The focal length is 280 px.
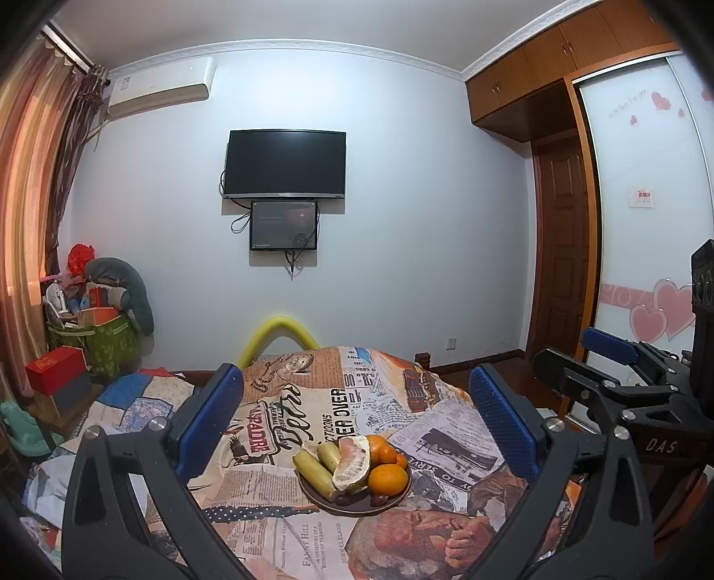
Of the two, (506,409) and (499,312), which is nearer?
(506,409)

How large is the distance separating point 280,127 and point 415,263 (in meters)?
1.28

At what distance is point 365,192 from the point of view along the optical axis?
1692mm

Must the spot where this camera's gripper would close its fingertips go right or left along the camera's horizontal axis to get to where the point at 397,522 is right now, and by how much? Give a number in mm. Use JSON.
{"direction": "right", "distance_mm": 57}

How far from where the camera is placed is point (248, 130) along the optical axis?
1369 millimetres

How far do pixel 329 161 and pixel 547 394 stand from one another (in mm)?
2202

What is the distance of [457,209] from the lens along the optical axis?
188.7 centimetres

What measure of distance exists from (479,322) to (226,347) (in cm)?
191.7

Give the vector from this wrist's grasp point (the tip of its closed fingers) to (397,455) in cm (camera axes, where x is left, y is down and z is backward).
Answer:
(-7.0, 26.1, -28.4)

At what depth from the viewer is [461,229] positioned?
6.290 feet

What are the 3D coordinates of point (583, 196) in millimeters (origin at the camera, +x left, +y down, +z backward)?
(-1725, -693, -1481)

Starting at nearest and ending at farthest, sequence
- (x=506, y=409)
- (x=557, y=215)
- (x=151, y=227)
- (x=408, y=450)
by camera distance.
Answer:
(x=506, y=409) → (x=408, y=450) → (x=151, y=227) → (x=557, y=215)

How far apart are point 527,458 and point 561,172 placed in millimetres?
2487

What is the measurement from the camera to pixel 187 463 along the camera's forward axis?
0.199ft

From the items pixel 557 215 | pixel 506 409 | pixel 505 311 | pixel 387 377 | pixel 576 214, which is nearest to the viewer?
pixel 506 409

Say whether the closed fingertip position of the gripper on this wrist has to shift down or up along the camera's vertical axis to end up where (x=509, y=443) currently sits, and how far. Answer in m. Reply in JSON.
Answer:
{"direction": "down", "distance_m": 0.018}

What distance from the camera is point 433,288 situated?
1.92 meters

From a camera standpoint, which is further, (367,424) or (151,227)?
(151,227)

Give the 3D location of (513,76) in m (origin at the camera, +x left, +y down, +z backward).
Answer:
(-1.067, -1.455, -1.231)

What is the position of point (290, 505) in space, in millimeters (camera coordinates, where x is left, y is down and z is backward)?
(105, 335, -315)

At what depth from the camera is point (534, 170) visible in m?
1.94

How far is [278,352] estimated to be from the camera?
166.5cm

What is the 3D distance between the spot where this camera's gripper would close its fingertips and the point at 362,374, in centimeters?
73.7

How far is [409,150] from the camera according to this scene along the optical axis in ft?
5.67

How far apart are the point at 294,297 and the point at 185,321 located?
0.74m

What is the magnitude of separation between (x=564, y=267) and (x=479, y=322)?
34.45 inches

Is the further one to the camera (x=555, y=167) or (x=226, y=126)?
(x=555, y=167)
